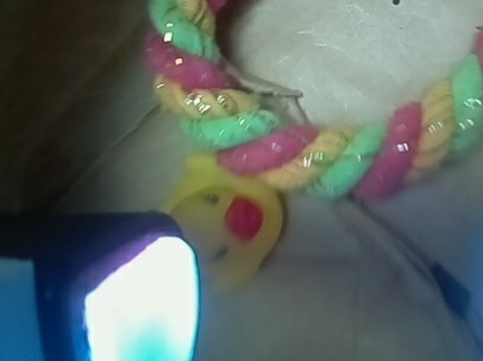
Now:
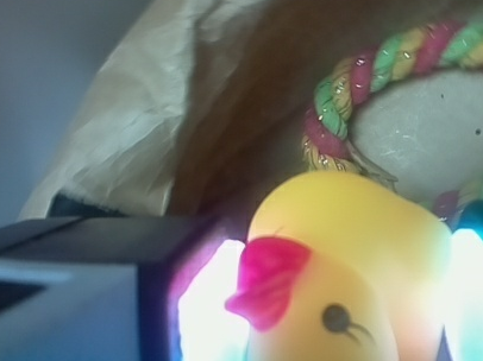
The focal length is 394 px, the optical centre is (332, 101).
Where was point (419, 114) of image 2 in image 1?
[315, 9]
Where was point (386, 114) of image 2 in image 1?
[271, 23]
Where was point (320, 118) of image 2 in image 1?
[167, 37]
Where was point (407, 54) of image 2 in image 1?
out of view
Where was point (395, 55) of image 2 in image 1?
out of view
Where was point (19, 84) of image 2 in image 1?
out of view
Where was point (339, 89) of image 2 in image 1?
out of view
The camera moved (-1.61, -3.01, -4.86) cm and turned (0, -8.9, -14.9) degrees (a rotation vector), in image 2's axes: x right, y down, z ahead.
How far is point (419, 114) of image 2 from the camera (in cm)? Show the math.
In image 1: (315, 9)
Lens distortion: small
With the camera's turn undone = (315, 9) rotated by (0, 8.9, 14.9) degrees = (400, 15)
Shift in y = 15 - 114 = -99 px
Pixels from centre = 15 - 101 = -86 px
Depth = (focal length * move down - pixels from centre * move ahead) / shift = (394 * (-3.01) - (-86) * (-4.86)) / (-99) = (-1185.94 - 417.96) / (-99) = -1603.9 / (-99) = 16.2 cm
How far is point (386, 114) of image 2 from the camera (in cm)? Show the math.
In image 1: (271, 23)
Lens distortion: small
With the camera's turn undone = (271, 23) rotated by (0, 8.9, 14.9) degrees = (354, 19)
Shift in y = 19 - 114 = -95 px
Pixels from centre = 19 - 101 = -82 px
Depth = (focal length * move down - pixels from centre * move ahead) / shift = (394 * (-3.01) - (-82) * (-4.86)) / (-95) = (-1185.94 - 398.52) / (-95) = -1584.46 / (-95) = 16.7 cm
